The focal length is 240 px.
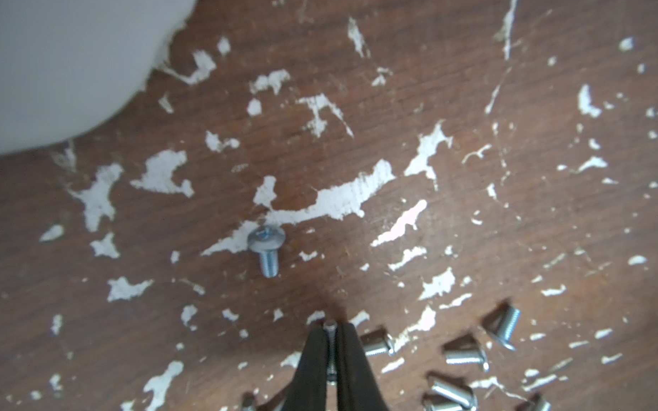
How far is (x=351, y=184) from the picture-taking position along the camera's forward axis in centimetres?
8.0

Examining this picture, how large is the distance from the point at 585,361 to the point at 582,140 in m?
0.112

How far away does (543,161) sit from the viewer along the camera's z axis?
8.7 cm

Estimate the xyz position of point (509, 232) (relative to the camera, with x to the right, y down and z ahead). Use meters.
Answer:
(0.070, 0.010, 0.094)

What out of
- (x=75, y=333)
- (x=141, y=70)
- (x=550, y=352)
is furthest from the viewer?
(x=550, y=352)

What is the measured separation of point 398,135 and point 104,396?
5.56 inches

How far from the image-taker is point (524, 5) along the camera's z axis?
7.0cm

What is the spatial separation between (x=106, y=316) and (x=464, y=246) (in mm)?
131

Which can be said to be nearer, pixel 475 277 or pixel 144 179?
pixel 144 179

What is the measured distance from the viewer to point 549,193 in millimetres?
92

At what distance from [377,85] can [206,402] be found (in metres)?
0.130

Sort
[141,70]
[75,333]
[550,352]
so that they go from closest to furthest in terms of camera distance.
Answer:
[141,70] → [75,333] → [550,352]

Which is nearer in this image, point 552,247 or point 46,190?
point 46,190

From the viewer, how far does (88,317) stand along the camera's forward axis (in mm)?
82

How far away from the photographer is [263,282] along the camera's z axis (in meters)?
0.086

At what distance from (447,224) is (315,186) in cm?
5.1

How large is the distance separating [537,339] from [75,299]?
18.8 centimetres

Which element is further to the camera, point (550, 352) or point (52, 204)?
point (550, 352)

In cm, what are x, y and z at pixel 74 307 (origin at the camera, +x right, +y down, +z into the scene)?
(-8.5, 3.2, 8.0)

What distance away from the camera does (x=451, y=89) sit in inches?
2.95

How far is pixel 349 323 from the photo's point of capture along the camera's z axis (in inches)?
3.68

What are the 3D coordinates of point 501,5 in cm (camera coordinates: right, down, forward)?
(5.0, -5.5, 7.0)

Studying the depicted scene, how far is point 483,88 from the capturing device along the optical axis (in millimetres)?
76
